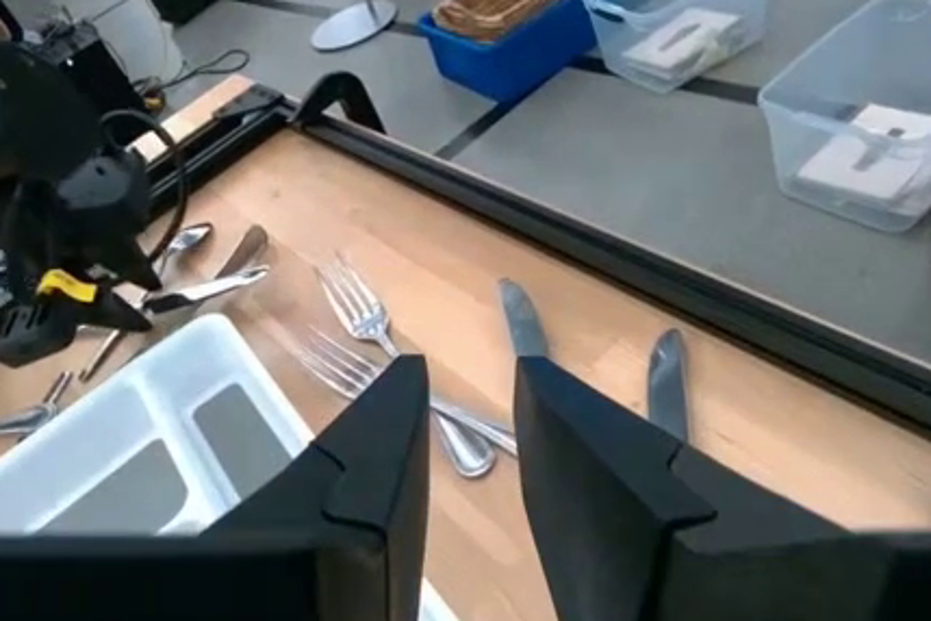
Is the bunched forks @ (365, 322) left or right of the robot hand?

left

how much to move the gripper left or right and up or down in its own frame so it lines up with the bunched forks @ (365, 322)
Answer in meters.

0.036 m to the left, 0.135 m down

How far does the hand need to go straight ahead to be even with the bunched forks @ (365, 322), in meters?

approx. 0.325 m

